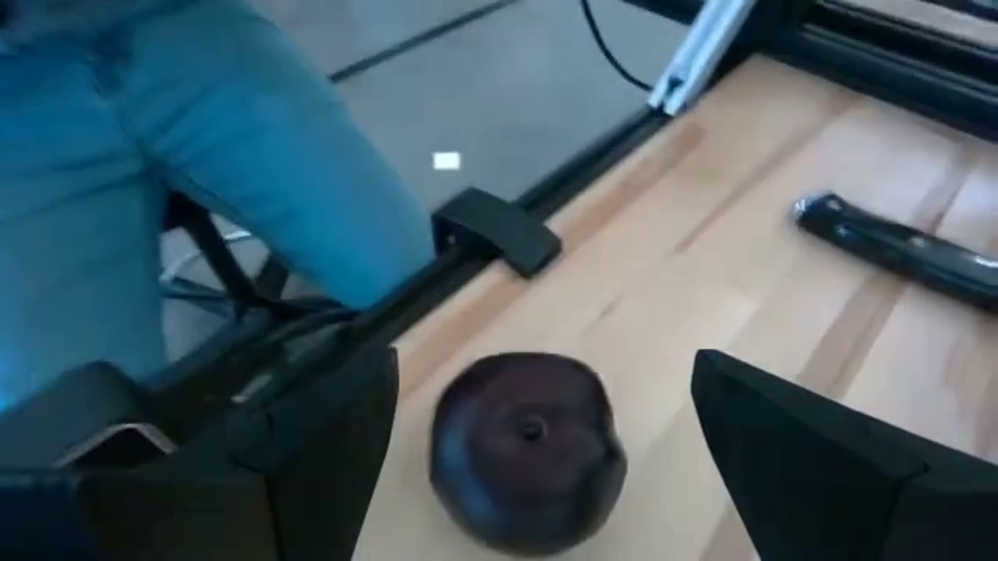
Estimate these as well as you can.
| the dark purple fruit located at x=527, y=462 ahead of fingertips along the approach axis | 5 mm |
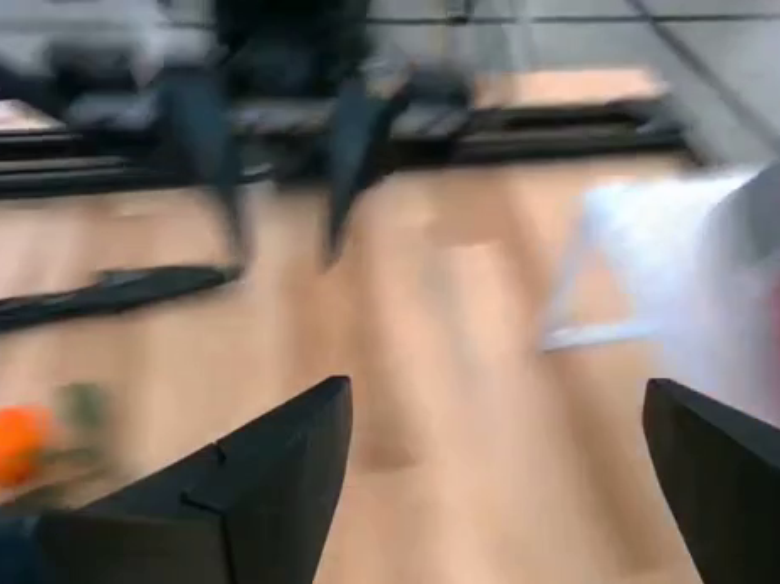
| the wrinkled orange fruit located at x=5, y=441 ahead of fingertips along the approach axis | 150 mm |
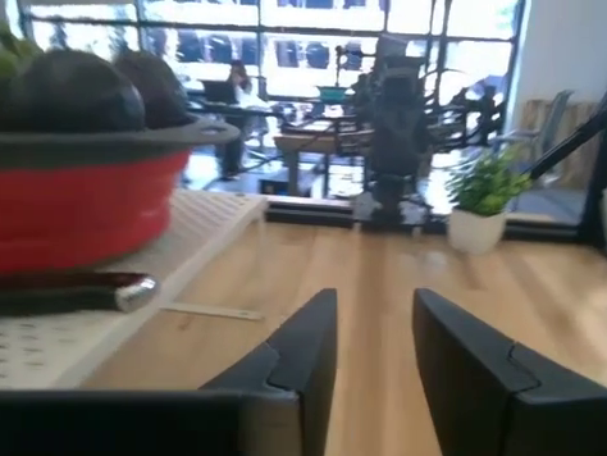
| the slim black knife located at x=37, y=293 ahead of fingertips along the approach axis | 77 mm |
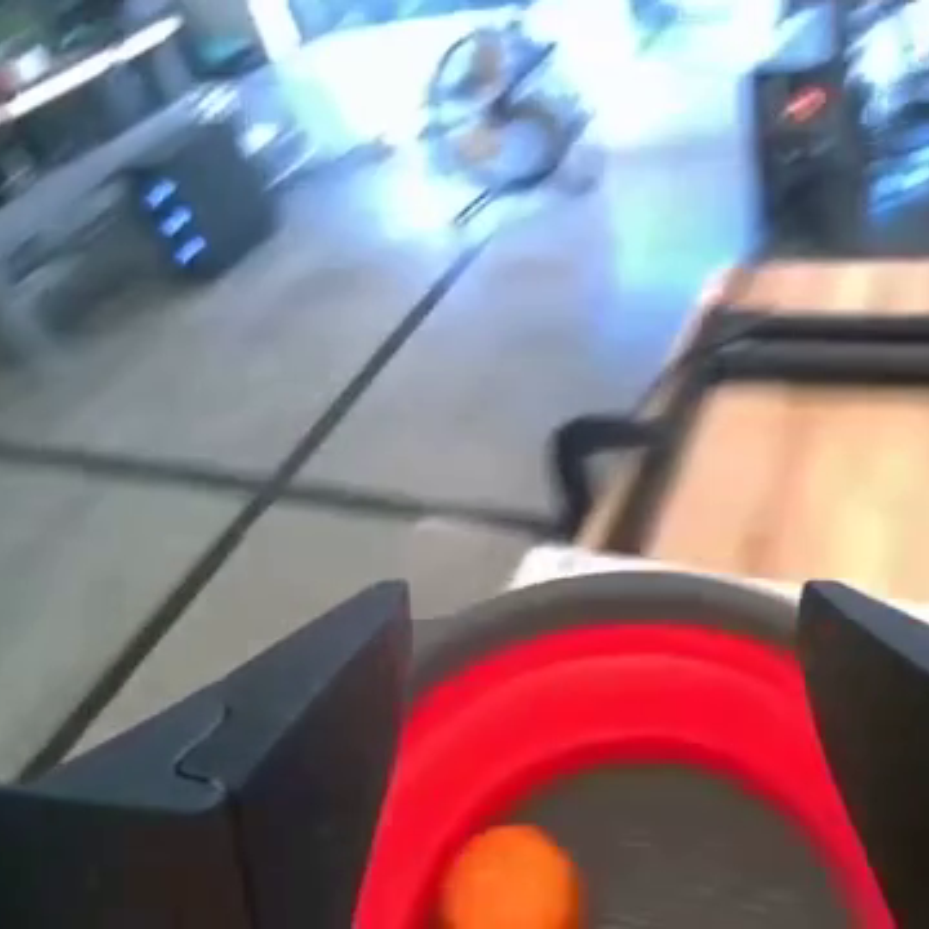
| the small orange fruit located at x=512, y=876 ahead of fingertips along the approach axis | 98 mm |
